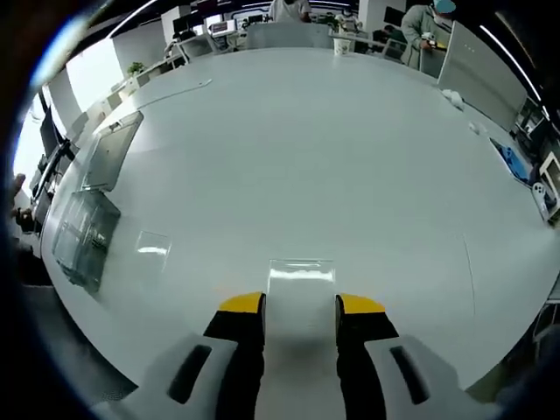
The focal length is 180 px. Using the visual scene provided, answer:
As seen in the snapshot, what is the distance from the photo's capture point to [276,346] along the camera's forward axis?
0.101m

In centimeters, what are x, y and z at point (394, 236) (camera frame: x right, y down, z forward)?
(8.6, 2.0, 14.1)

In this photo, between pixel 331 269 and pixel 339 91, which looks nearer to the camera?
pixel 331 269

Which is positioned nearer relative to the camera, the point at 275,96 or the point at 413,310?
the point at 413,310

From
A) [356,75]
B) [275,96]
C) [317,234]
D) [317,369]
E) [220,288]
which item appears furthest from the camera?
[356,75]

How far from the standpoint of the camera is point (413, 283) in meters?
0.119

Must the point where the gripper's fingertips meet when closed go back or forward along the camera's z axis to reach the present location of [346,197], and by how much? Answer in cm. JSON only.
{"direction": "forward", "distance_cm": 3.4}

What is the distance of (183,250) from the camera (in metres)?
0.136

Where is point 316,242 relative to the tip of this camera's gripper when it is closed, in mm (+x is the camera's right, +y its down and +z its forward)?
(6, -33, 12)

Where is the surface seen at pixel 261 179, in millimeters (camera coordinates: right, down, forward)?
(-32, -32, 174)

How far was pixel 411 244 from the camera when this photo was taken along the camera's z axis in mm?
136

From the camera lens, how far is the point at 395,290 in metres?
0.118

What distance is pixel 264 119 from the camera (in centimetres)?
23.4

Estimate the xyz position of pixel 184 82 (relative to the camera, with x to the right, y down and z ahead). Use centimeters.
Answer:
(-37.1, -44.1, 42.0)

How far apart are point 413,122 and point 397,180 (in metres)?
0.182

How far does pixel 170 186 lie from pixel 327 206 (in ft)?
0.565

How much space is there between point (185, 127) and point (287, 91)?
195 millimetres

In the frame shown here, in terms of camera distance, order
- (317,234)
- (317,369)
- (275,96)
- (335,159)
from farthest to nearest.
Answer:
(275,96), (335,159), (317,234), (317,369)

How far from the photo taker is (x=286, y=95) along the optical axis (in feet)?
0.915

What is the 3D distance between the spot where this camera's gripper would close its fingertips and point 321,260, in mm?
23

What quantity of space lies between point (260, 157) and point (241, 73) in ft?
1.334

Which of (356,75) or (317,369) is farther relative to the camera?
(356,75)

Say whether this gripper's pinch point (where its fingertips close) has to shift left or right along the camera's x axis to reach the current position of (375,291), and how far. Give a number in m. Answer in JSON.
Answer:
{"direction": "right", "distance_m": 0.049}

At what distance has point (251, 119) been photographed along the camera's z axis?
0.235 m

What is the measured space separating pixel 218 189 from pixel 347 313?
0.503 ft

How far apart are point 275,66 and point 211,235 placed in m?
0.521

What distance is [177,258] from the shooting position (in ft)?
0.434
